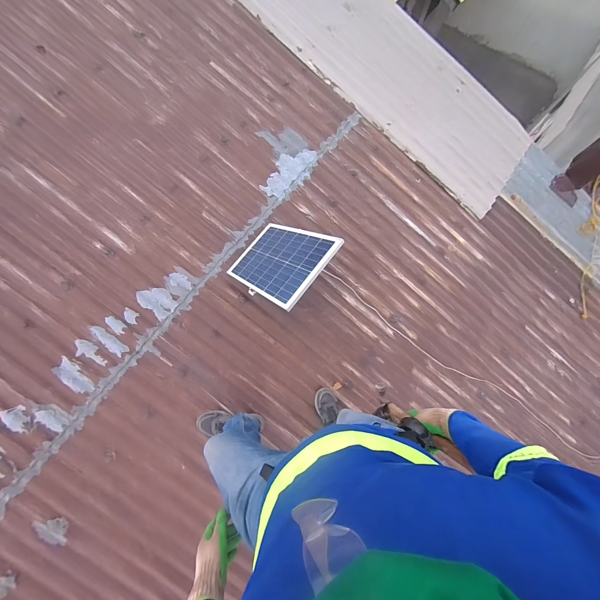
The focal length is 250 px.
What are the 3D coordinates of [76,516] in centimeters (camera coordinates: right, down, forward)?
(-99.7, 96.6, 113.6)

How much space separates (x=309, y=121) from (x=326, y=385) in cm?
154.3

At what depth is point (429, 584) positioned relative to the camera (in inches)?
4.65

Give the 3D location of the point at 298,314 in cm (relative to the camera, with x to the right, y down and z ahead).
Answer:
(-0.8, 8.1, 138.8)

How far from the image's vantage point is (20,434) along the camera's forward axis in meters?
1.123

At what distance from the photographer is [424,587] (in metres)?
0.119

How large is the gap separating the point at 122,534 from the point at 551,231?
123.14 inches

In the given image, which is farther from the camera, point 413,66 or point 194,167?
point 413,66

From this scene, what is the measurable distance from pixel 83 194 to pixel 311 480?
5.414 ft

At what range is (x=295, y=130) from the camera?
1504 mm

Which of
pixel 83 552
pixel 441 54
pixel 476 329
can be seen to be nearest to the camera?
pixel 83 552

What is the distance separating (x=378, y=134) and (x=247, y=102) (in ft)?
2.702

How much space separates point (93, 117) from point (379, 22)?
75.55 inches

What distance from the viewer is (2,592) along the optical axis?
3.379 feet

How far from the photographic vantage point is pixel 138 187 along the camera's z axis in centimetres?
132.5

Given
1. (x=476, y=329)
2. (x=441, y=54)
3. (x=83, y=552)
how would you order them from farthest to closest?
1. (x=441, y=54)
2. (x=476, y=329)
3. (x=83, y=552)

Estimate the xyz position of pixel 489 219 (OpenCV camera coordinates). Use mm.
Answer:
(1278, -540, 1715)

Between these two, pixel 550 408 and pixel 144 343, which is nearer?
pixel 144 343

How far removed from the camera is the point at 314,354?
1402 mm

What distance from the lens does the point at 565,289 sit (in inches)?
70.86

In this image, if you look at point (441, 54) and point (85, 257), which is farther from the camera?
point (441, 54)

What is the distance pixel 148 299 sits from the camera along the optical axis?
1279mm

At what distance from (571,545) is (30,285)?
1777 millimetres
